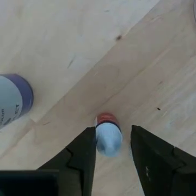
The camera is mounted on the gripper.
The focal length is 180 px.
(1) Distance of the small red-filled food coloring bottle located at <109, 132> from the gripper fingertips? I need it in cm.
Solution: 1.0cm
